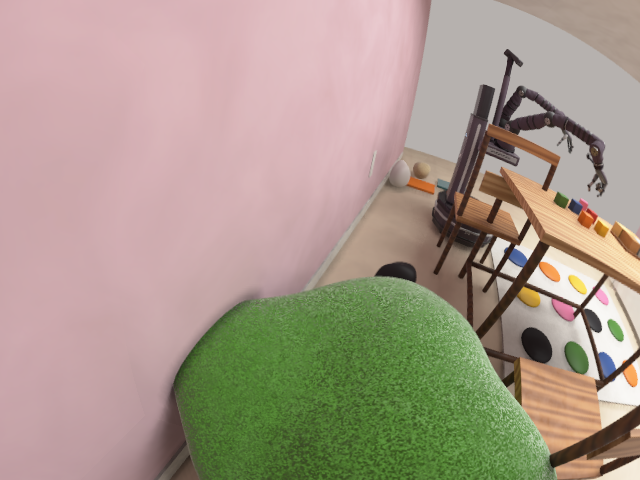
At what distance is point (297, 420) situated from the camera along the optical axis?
44.4 centimetres

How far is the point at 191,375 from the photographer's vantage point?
50.1 centimetres

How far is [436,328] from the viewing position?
60.6 centimetres

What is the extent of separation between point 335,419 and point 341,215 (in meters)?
1.150

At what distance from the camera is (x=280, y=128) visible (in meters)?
0.603

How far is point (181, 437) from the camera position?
0.575 meters

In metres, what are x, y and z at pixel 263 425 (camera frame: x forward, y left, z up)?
(0.436, 0.118, -0.387)

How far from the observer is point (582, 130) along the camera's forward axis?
77.0 cm

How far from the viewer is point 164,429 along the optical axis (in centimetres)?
49.0

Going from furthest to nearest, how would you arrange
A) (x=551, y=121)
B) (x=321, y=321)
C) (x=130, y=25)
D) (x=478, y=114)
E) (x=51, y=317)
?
1. (x=478, y=114)
2. (x=551, y=121)
3. (x=321, y=321)
4. (x=51, y=317)
5. (x=130, y=25)

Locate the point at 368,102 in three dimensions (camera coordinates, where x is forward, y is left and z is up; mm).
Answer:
(1203, -252, 715)

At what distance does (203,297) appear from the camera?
1.792 feet

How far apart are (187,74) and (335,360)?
2.101 ft

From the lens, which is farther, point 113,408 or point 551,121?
point 551,121

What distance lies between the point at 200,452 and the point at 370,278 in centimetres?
74.1

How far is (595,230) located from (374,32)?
1390 mm

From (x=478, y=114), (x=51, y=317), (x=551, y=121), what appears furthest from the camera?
(x=478, y=114)

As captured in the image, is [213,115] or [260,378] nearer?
[213,115]

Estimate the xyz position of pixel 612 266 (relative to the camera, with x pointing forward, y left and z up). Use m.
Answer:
(0.486, -1.034, -0.094)

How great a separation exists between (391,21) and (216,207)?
1459 millimetres

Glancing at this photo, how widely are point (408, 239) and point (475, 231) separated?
544 millimetres

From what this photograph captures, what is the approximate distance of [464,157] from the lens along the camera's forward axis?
1651mm

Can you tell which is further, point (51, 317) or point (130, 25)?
point (51, 317)
